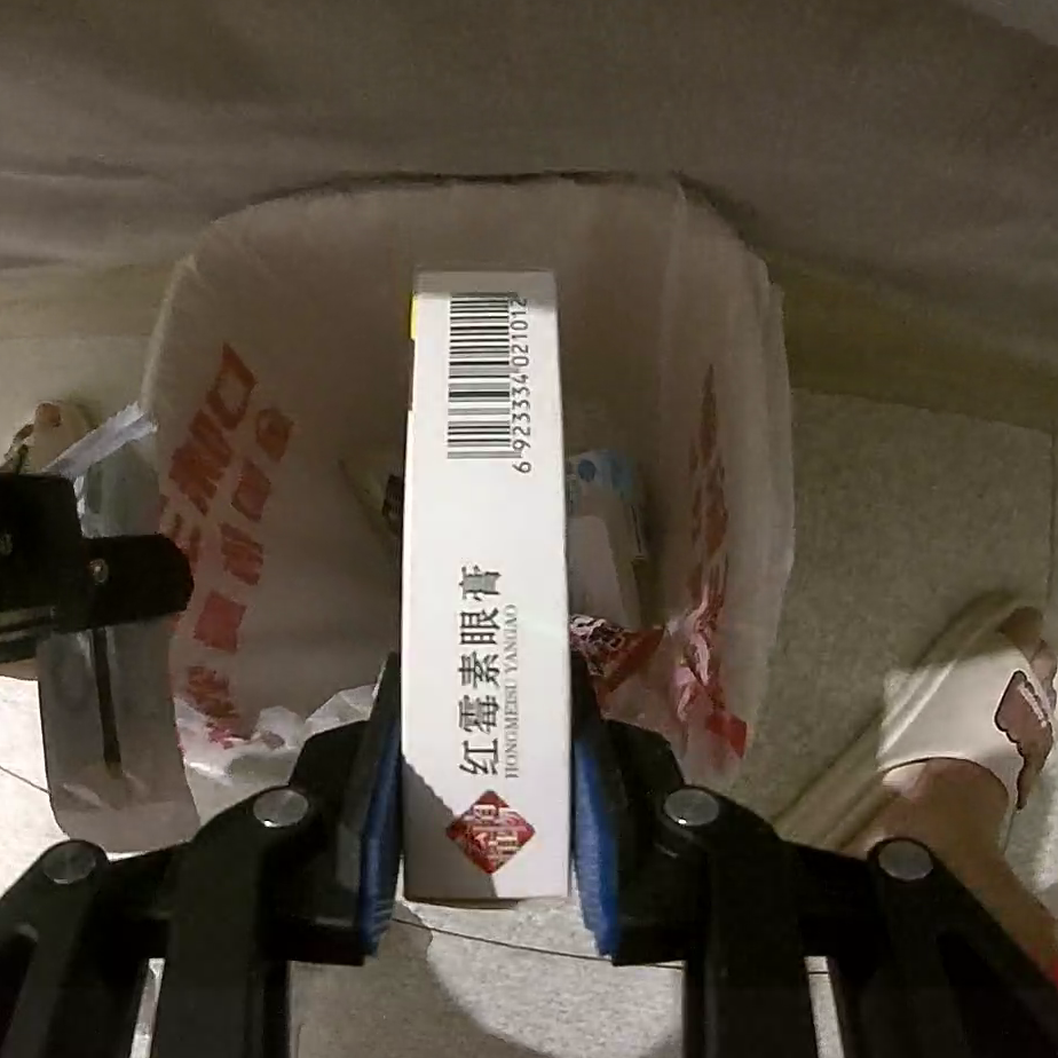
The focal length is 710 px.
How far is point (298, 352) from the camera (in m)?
0.32
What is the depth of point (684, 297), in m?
0.26
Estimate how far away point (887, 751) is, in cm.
34.5
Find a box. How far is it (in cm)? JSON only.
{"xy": [486, 661], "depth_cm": 9.6}
